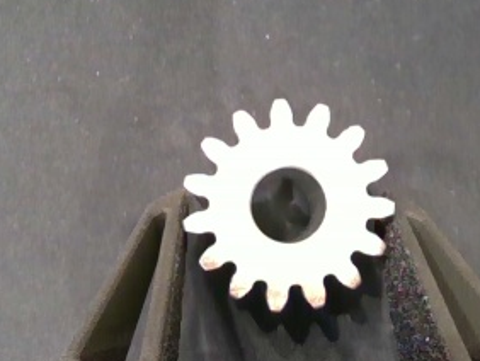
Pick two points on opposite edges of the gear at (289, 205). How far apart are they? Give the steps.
True size ≈ 3.8 cm
Edge pixels: (208, 205), (394, 205)
Apparent size = 394 - 208 = 186 px
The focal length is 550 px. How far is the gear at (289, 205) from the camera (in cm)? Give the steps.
Distance from the camera = focal length · true size / apparent size = 550 · 3.8 / 186 = 11.2 cm
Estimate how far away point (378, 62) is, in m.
0.139
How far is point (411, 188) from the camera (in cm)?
13.9
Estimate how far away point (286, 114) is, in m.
0.116
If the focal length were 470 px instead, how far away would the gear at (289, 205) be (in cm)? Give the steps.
Distance from the camera = focal length · true size / apparent size = 470 · 3.8 / 186 = 9.6 cm
